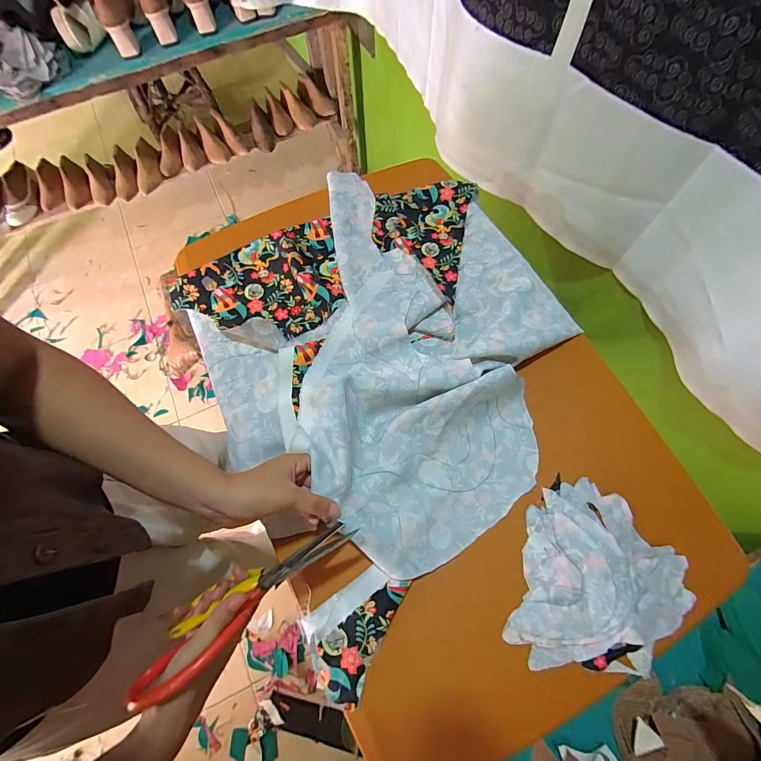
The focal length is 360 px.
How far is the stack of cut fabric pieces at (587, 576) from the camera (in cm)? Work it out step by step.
Endpoints: (586, 478), (587, 669)
Actual span: about 20.8 cm
Apparent span = sqrt((587 - 586)^2 + (669 - 478)^2) = 191 px
Depth = focal length * actual span / apparent span = 360 * 20.8 / 191 = 39.2 cm
